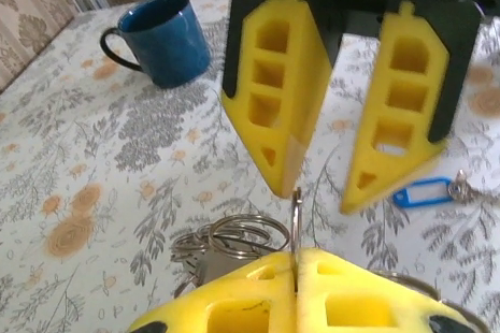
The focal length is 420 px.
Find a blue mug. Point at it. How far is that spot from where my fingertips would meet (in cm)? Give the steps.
Where the fingertips would meet: at (297, 271), depth ≈ 9.4 cm
Blue mug: at (160, 29), depth ≈ 45.5 cm
Ahead = object depth − fingertip depth = 45.5 − 9.4 = 36.1 cm
Right of the fingertips ≈ -14.2 cm
Down from the fingertips ≈ -13.2 cm
Distance = √(ahead² + right² + down²) = √(36.1² + (-14.2)² + (-13.2)²) = 41.0 cm
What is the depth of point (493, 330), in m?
0.24
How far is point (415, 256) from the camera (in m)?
0.29
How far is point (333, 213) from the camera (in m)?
0.33
